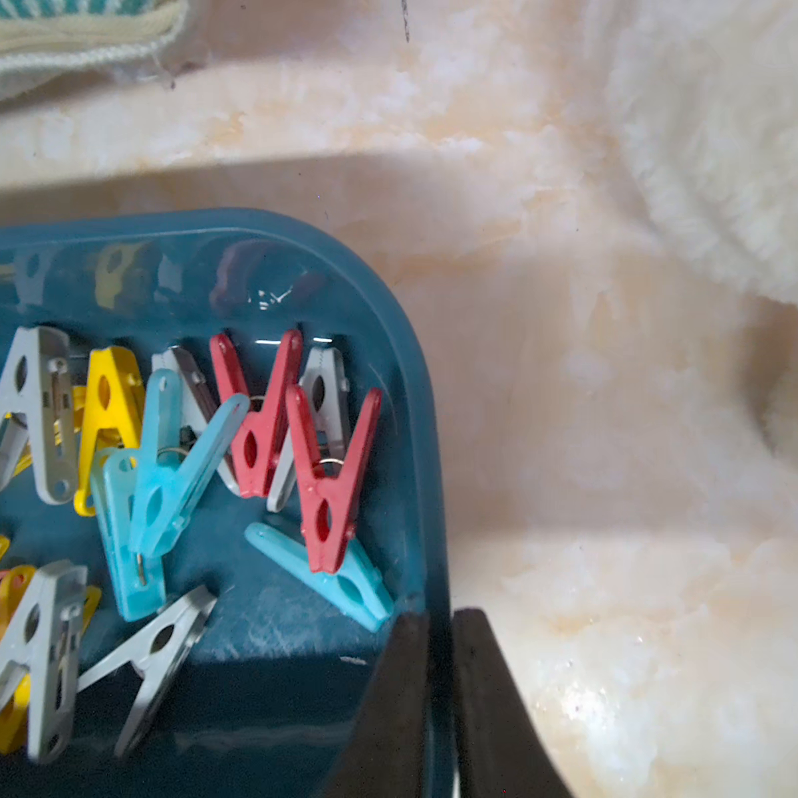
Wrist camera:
Tell me if the teal clothespin near (354, 588) is further right than the fingers.
no
What lateral correction lines the TCP up with the dark teal storage box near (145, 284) in millimetres?
left by 80
Advance the TCP 70 mm along its approach direction: would it remain short of the dark teal storage box?
no
Can you tell how far the red clothespin near (261, 436) is from the camera in millimetres? Digits only.
143
So is the red clothespin near (261, 436) left of the fingers, or right of them?
left
How far is the dark teal storage box from the tool's pointing line, up or down, in the wrist camera image in millimetres?
up by 58
How much more forward travel do the fingers need to be level with the teal clothespin near (354, 588) in millimetres? Digits only.
42
